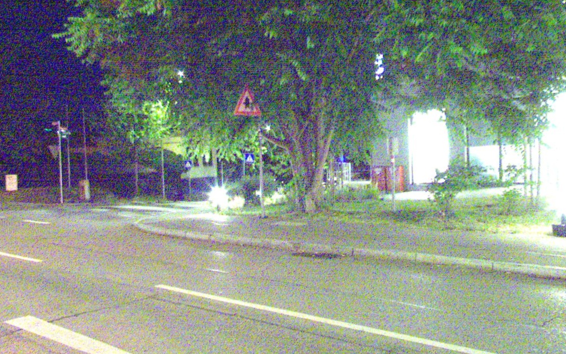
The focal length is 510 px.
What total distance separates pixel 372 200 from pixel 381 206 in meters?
3.44

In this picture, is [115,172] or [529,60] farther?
[115,172]

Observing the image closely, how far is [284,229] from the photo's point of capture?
35.1ft

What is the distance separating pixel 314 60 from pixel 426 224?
4.06 metres

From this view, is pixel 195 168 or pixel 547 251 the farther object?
pixel 195 168

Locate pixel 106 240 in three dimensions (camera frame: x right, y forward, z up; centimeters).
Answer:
(-381, 1093, -133)

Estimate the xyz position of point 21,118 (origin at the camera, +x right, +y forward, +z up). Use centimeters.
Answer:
(-1570, 3018, 343)

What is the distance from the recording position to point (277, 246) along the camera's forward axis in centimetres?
934

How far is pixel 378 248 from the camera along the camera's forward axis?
8.32 meters

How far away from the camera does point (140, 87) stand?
39.7ft

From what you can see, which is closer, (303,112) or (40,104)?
(303,112)

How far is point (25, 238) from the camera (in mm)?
11325

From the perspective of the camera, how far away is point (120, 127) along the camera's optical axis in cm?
3122

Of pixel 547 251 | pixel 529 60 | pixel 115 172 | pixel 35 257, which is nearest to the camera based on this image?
pixel 547 251

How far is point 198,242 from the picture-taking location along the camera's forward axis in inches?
404

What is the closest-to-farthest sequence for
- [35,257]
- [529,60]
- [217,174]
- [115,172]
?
[35,257]
[529,60]
[115,172]
[217,174]

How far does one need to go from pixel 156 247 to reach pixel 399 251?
180 inches

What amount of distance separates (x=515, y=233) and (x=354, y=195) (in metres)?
11.1

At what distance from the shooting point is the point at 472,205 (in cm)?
1464

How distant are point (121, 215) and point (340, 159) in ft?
27.7

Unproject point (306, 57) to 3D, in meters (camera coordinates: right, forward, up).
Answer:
(0.44, 9.43, 2.15)

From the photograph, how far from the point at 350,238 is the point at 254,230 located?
228cm

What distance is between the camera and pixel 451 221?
10.9 metres
